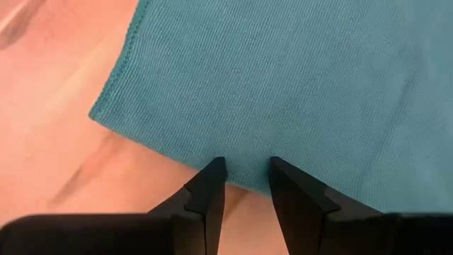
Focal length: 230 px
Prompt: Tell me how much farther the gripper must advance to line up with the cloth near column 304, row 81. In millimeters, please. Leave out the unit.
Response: 21

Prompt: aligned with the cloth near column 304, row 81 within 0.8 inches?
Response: no

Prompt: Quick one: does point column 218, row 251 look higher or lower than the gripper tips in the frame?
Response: lower

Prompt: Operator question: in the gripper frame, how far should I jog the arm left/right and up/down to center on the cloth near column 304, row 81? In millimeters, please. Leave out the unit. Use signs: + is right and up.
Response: (29, 39)

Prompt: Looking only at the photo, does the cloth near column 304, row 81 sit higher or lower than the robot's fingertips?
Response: higher

